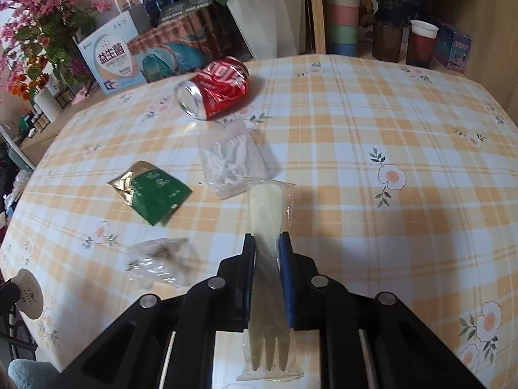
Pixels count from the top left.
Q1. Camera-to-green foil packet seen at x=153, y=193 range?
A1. ~203 mm.

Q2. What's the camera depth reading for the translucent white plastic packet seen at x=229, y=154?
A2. ~229 mm.

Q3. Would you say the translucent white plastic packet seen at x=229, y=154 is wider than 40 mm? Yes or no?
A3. Yes.

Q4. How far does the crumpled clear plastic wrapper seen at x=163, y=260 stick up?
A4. ~17 mm.

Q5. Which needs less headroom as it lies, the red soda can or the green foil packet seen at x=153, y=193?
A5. The green foil packet.

